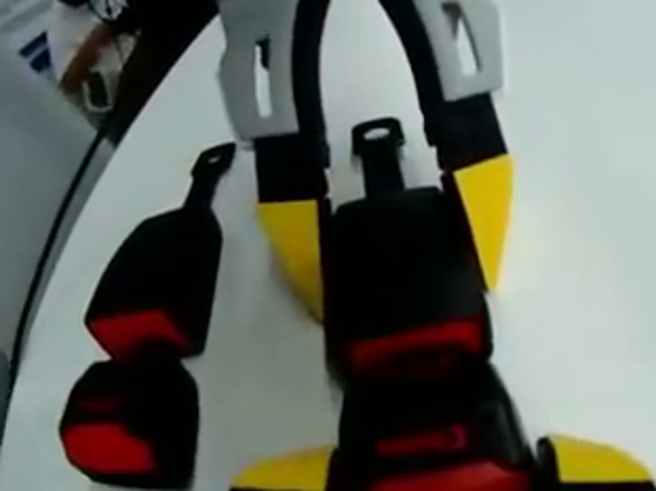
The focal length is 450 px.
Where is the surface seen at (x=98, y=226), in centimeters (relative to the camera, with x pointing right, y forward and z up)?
(-15.7, 27.3, 1.2)

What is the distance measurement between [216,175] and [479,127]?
171mm

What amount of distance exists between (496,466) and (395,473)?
24 mm

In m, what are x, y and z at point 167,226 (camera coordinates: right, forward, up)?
(-0.076, 0.199, 0.009)

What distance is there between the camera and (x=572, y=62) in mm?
268

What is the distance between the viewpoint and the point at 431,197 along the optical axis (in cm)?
16.5

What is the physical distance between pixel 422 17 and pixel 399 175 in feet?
0.296

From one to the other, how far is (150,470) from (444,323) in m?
0.106

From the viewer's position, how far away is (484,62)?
13.2 centimetres

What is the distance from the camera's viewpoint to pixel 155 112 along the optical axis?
0.385 meters

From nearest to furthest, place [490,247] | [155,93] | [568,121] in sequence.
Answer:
[490,247], [568,121], [155,93]

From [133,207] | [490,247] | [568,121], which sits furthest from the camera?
[133,207]

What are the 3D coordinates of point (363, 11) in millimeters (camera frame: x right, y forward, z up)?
(29, 444, 258)

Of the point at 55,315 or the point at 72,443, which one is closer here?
the point at 72,443

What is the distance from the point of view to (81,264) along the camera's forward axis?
24.9 cm

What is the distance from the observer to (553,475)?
7.7cm

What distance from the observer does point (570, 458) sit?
0.080m

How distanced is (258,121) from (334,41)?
28.6 cm

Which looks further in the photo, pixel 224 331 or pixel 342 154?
pixel 342 154

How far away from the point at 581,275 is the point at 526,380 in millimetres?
51

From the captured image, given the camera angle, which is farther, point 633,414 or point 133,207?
point 133,207

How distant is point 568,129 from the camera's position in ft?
0.703

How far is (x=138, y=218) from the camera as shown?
263 mm
